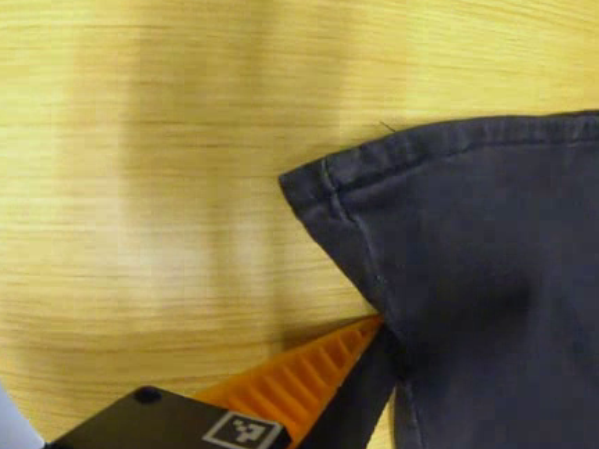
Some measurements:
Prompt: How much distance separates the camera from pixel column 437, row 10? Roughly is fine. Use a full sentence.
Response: Along the camera's viewing axis, pixel column 437, row 10 is 15 cm out.

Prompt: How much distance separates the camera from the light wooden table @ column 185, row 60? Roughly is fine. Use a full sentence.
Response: Along the camera's viewing axis, the light wooden table @ column 185, row 60 is 13 cm out.

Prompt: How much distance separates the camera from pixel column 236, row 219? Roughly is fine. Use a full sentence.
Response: Along the camera's viewing axis, pixel column 236, row 219 is 14 cm out.

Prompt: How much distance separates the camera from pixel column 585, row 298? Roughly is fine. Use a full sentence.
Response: Along the camera's viewing axis, pixel column 585, row 298 is 18 cm out.

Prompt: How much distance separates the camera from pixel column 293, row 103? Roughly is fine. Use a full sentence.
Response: Along the camera's viewing axis, pixel column 293, row 103 is 14 cm out.

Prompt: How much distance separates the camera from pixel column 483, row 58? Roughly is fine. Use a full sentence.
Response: Along the camera's viewing axis, pixel column 483, row 58 is 16 cm out.

